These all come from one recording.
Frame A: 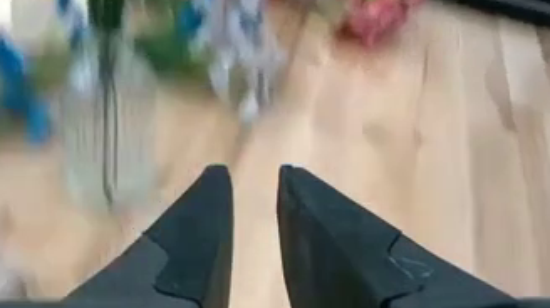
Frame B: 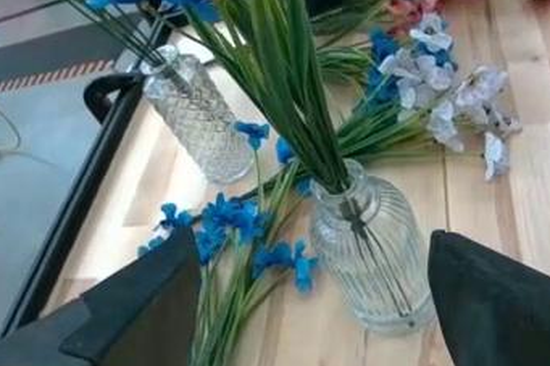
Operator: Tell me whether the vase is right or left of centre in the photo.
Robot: Right.
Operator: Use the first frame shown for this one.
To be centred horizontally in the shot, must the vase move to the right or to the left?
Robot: Right.
